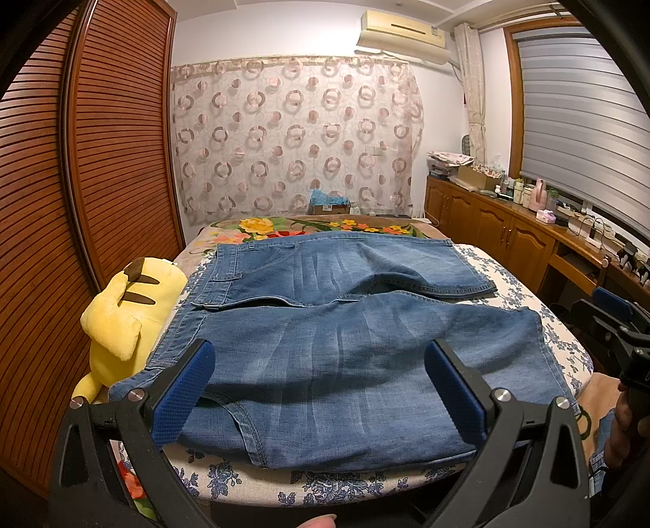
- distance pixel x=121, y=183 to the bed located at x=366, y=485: 102.7 cm
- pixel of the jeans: x=345, y=345
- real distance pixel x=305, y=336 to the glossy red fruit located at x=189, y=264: Not in view
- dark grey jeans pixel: Not in frame
